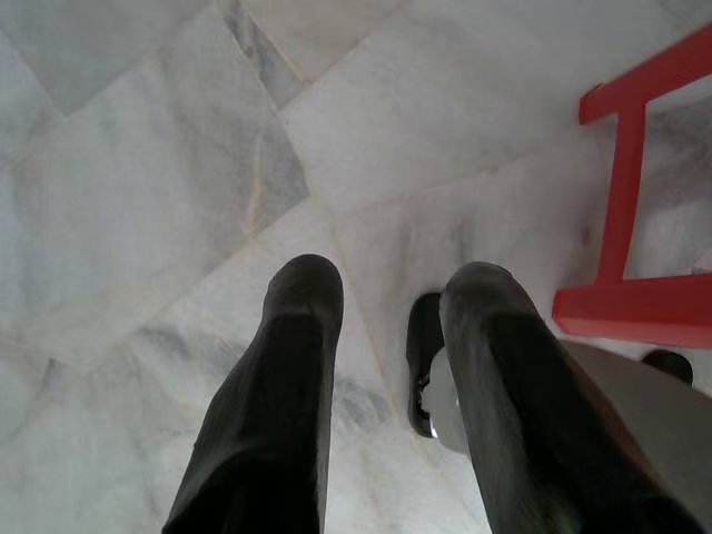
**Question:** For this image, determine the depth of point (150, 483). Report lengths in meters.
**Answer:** 0.672 m

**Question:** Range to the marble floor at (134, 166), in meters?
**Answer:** 0.667 m

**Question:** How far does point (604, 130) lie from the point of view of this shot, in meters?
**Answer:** 0.615 m

